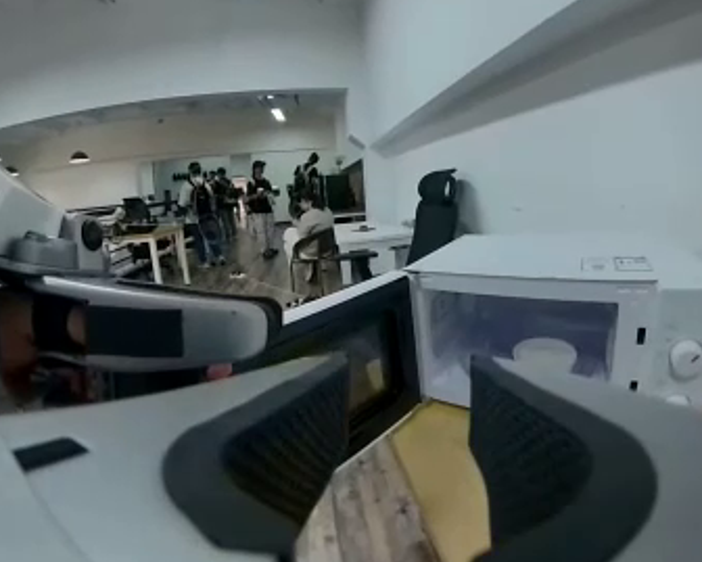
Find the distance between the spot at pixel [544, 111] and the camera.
0.769 m
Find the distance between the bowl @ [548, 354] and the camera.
0.455 m
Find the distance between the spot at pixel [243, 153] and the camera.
4.317 m
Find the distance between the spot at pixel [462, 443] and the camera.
0.462 m
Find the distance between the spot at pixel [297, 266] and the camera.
3.812 m
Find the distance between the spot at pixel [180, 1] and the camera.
2.319 m
